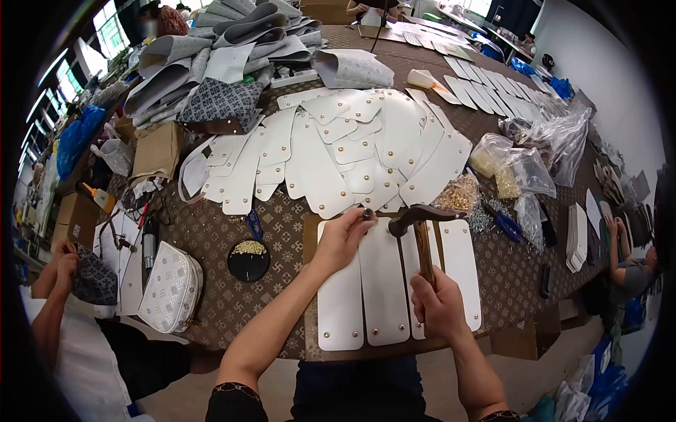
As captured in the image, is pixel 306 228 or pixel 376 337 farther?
pixel 306 228

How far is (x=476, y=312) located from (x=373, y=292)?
9.62 inches

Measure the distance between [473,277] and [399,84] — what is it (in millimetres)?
773

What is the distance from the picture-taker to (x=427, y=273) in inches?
11.67

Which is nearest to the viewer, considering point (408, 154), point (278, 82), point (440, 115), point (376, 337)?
point (376, 337)

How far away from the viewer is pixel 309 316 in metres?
0.390

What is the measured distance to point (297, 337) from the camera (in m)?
0.376

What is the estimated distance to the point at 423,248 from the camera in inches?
11.72

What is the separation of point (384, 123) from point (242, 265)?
45.3 centimetres

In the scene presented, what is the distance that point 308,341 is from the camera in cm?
36.8

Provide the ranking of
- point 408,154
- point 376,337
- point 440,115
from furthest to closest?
1. point 440,115
2. point 408,154
3. point 376,337

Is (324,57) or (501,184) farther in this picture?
(324,57)

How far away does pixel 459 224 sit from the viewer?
0.473m

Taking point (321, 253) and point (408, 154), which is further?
point (408, 154)

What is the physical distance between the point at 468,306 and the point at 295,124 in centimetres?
61.3

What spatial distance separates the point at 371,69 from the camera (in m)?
0.628

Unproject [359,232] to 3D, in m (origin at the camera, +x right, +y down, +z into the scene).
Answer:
(0.031, 0.029, 0.396)

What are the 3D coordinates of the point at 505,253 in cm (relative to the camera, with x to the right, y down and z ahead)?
(44.0, 9.9, 45.7)

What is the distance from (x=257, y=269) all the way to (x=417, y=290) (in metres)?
0.325

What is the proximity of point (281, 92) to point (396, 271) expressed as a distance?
72.5cm

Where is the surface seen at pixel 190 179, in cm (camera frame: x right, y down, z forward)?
(-44.9, -11.0, 51.8)

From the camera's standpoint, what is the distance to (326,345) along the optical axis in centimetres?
35.8

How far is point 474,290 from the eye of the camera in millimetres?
402
